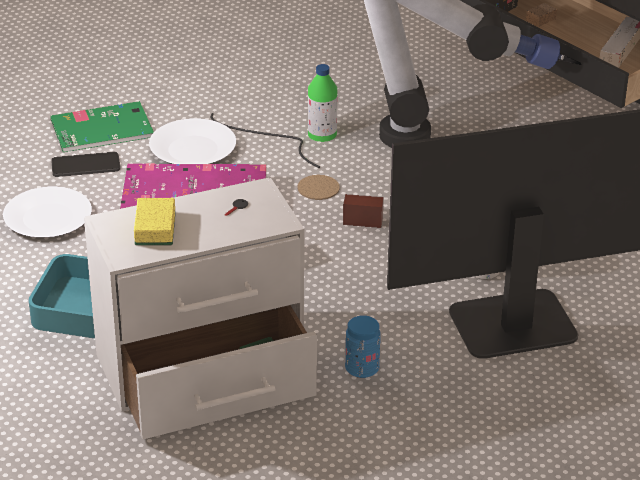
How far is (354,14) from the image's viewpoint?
4.30 meters

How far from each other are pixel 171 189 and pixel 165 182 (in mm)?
30

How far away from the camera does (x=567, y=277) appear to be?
11.221 ft

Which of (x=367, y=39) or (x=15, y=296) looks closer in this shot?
(x=15, y=296)

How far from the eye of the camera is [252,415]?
3.08m

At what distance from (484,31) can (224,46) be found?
794 millimetres

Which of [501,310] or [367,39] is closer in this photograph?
[501,310]

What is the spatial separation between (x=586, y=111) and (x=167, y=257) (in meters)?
1.38

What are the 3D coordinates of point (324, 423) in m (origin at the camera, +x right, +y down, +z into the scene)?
(0.008, 0.332, 3.064)

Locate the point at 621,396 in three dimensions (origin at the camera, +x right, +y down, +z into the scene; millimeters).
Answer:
(557, 289, 3129)

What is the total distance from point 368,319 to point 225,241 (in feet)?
1.10

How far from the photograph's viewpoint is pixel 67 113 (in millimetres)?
3888

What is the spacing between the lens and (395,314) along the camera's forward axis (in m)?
3.32

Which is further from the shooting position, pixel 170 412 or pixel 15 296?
pixel 15 296

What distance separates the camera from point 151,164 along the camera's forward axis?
11.947ft

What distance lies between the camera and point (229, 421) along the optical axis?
3.07 meters

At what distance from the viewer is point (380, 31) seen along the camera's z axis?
11.933 ft

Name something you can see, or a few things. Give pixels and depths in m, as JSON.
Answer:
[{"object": "monitor", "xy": [514, 218], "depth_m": 3.108}, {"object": "jar", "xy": [362, 346], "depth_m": 3.113}]
